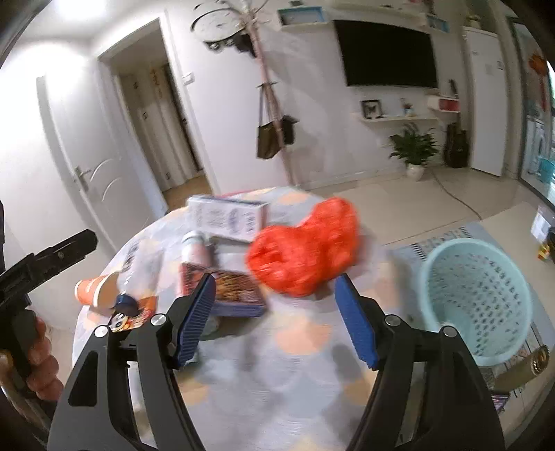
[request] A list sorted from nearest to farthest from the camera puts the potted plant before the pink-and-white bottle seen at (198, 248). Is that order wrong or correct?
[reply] wrong
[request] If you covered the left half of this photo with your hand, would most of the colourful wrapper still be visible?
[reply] no
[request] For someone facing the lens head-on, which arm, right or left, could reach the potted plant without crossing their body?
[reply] left
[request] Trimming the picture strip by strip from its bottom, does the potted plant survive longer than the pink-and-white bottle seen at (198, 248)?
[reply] yes
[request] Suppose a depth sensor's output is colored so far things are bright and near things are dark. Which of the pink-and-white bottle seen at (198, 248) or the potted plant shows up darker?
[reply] the pink-and-white bottle
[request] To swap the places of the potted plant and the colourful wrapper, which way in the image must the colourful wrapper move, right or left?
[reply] right
